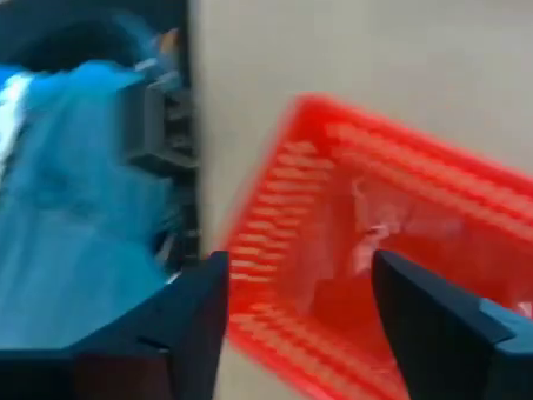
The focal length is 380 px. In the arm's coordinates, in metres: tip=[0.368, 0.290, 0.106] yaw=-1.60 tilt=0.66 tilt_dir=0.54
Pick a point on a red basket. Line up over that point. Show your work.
Red basket: at (453, 246)
Spot straight below the gripper: (376, 276)
Error right in the picture ≈ 0.042 m
Error up in the picture ≈ 0.016 m
Picture right, in the arm's axes = (cos(yaw), sin(yaw)) = (cos(-1.60), sin(-1.60)) = (-0.029, -1.000)
Picture up, in the arm's axes = (-sin(yaw), cos(yaw)) = (1.000, -0.029)
Move = error right * picture right + error up * picture up = 0.042 * (-0.029, -1.000) + 0.016 * (1.000, -0.029) = (0.015, -0.042) m
New position = tip + move = (0.368, 0.290) + (0.015, -0.042) = (0.383, 0.248) m
Distance to move = sqrt(0.015^2 + (-0.042)^2) = 0.045 m
Already lined up (within 0.02 m)? 0.045 >= 0.02, so no
